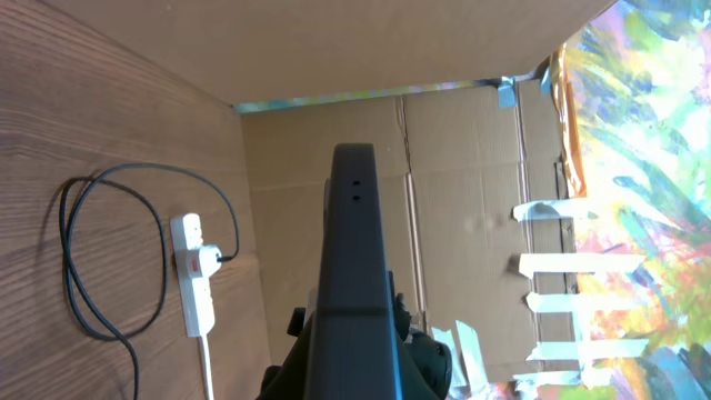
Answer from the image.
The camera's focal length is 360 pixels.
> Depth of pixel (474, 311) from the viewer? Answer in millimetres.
approx. 965 mm
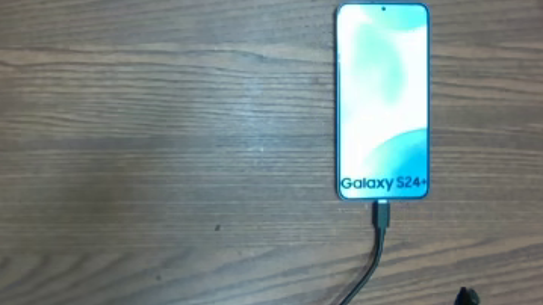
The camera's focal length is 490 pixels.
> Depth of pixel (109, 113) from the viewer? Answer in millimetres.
approx. 375 mm
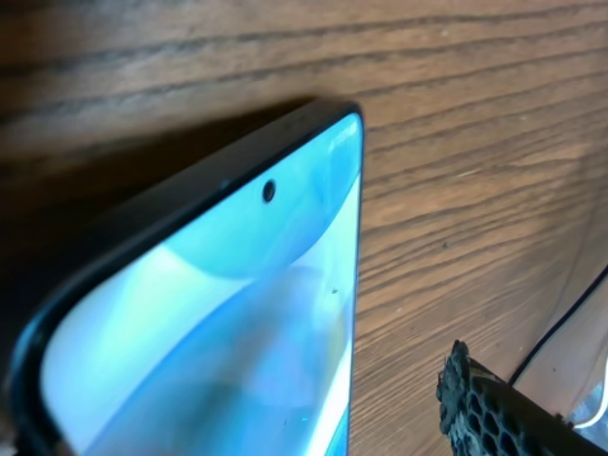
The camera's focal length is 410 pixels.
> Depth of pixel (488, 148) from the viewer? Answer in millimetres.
approx. 133 mm
